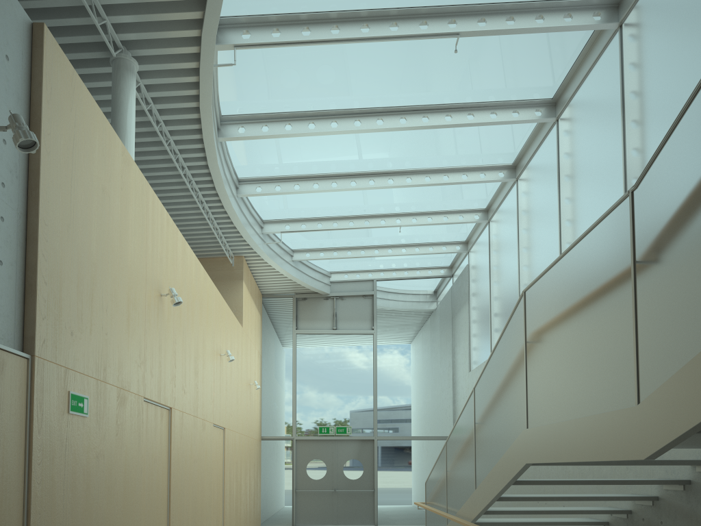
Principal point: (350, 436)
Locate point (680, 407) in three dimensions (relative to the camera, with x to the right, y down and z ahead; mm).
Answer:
(1293, -118, 2281)

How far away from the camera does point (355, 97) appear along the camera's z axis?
7.26 meters

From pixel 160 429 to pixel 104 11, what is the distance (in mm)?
3733

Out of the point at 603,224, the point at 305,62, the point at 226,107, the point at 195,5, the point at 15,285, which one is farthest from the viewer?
the point at 226,107

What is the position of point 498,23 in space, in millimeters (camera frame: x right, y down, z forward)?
(1519, -4237, 5961)

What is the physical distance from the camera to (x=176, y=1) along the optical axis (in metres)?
5.02

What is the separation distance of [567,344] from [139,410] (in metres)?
3.72

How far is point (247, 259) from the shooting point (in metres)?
11.7

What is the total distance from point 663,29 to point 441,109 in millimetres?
2968

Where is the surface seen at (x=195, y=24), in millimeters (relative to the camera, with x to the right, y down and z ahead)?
(-1400, -3720, 5251)

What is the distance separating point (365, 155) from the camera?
8.75 meters

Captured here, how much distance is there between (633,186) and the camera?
8.74 ft

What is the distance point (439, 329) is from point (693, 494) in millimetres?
10222

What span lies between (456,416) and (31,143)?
11714 mm

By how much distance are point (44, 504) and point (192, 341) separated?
13.4 ft

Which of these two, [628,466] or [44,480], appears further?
[628,466]

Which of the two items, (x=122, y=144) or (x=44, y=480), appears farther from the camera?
(x=122, y=144)

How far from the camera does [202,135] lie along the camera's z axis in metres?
6.91

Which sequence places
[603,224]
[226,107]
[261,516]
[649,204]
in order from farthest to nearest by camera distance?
[261,516], [226,107], [603,224], [649,204]

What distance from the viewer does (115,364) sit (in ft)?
15.5

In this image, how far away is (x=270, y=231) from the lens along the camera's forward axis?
10951 mm

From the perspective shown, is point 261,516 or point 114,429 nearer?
point 114,429

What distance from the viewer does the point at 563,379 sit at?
3497 millimetres
